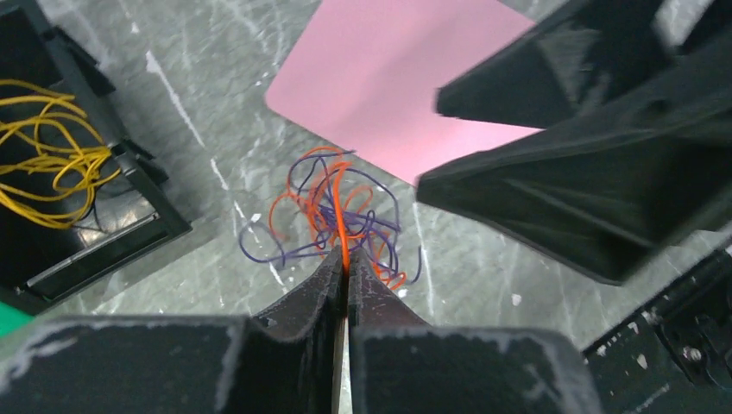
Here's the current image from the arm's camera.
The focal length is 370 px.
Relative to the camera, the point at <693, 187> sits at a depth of 10.0 cm.
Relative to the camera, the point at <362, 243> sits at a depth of 32.6 cm.
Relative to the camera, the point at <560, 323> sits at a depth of 34.1 cm.
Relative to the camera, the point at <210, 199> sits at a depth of 31.5 cm.
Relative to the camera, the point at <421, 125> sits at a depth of 34.9 cm.
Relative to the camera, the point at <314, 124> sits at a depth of 33.4 cm.
